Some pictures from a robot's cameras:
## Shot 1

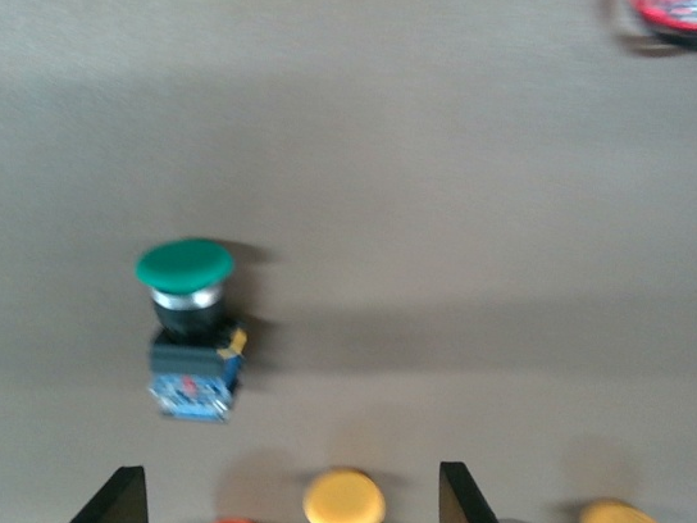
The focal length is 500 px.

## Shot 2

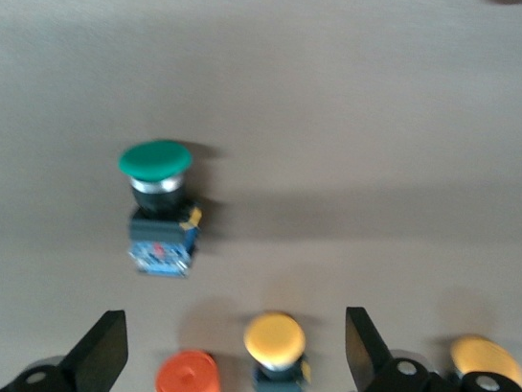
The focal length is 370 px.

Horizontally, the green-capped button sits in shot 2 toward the left.
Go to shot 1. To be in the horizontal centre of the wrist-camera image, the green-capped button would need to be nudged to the right.
